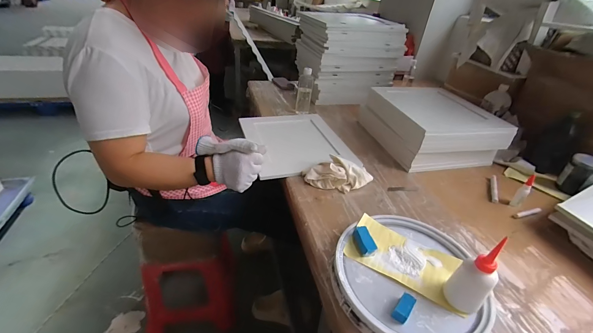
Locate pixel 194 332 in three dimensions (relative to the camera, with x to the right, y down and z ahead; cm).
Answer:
(-43.9, 71.3, 120.2)

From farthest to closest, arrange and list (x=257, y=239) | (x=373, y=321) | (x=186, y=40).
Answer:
(x=257, y=239), (x=186, y=40), (x=373, y=321)

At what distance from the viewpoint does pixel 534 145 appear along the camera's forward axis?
103.5 centimetres

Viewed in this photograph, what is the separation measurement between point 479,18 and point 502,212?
0.860m

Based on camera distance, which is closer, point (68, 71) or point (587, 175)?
point (68, 71)

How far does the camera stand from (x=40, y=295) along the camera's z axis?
4.182 ft

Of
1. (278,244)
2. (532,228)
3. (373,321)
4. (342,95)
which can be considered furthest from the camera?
(342,95)

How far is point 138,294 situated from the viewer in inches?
50.35

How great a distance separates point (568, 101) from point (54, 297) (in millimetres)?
2194

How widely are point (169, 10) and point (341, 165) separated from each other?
0.547 m

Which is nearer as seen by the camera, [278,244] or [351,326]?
[351,326]

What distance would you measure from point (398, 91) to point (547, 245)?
672 mm

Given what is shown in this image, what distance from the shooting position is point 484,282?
46.7cm

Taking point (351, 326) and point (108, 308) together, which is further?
point (108, 308)

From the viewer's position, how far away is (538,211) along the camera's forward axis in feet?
2.455

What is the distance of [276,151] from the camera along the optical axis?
0.892 meters

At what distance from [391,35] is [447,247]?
940 mm

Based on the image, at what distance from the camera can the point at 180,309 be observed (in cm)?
120.9

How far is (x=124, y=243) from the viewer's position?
1.439 metres

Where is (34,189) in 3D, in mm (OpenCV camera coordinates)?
(-1545, 133, 1648)

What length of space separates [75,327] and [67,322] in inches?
1.75

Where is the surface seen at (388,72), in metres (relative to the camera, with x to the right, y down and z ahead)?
(0.428, -0.437, 1.293)

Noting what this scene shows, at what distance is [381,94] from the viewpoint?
1031 mm
